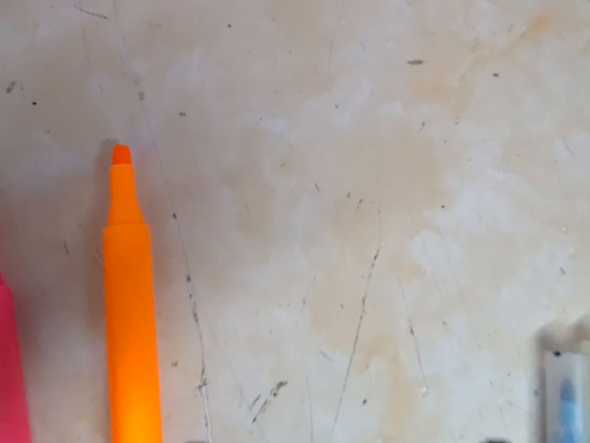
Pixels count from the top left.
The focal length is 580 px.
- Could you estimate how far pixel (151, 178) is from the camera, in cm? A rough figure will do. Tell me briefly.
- Somewhere near 21 cm.
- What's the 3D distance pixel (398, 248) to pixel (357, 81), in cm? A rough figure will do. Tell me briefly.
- roughly 6 cm
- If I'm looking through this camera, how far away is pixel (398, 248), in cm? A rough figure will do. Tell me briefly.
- 22 cm from the camera.
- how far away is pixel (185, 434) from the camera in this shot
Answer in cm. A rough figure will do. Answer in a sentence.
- Pixel (185, 434) sits about 21 cm away.
